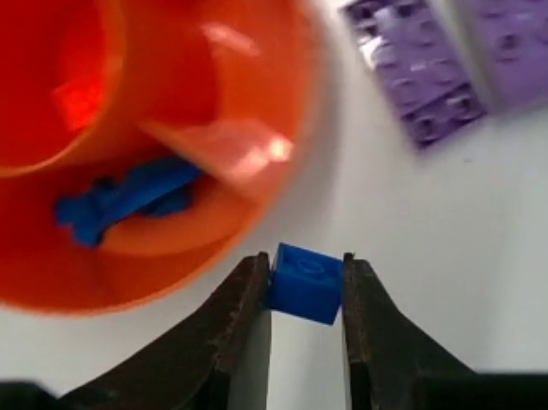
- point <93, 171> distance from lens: 24.2 centimeters
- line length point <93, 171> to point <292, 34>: 8.8 centimeters
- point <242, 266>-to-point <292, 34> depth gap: 10.1 centimeters
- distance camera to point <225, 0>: 24.6 centimeters
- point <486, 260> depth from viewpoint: 26.5 centimeters
